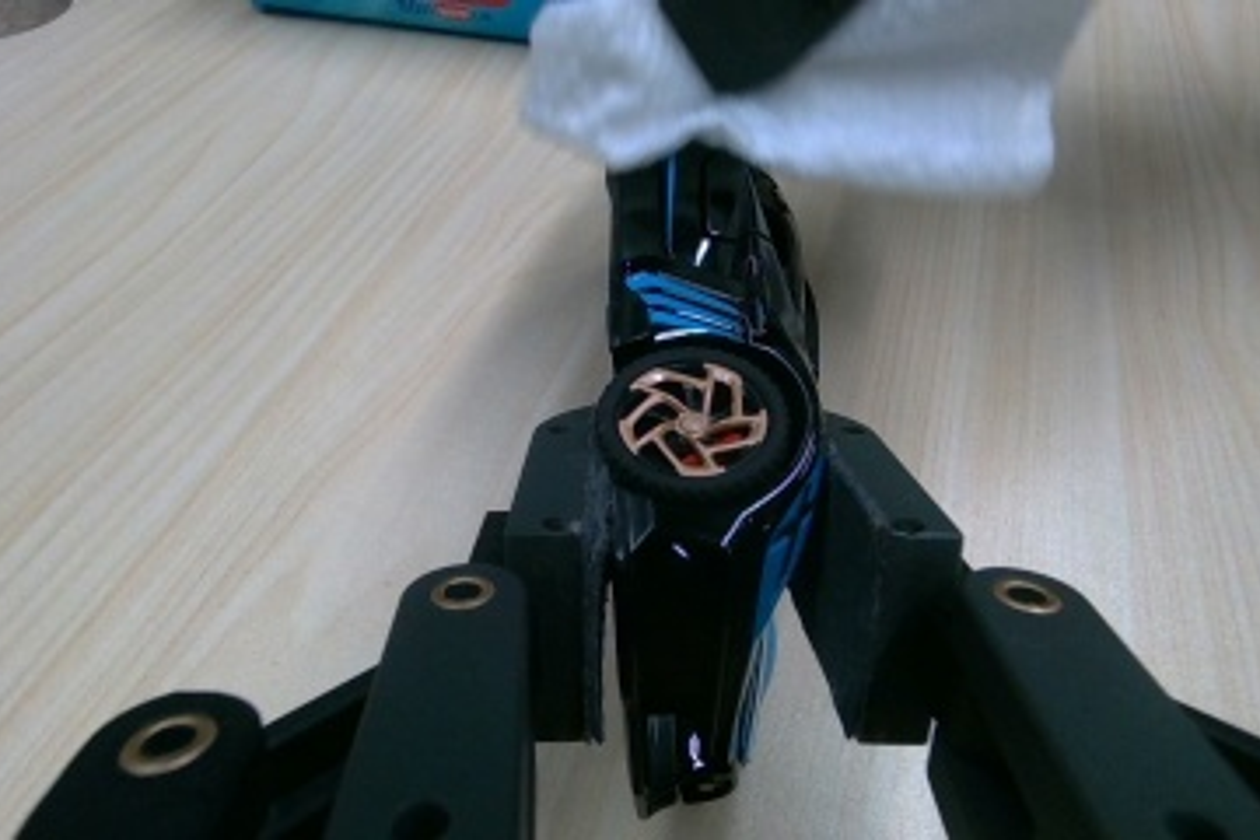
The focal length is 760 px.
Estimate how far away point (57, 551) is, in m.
0.152
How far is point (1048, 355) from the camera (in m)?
0.178
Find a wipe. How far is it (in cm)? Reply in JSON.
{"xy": [911, 106], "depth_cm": 11.7}
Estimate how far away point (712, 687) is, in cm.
8.2
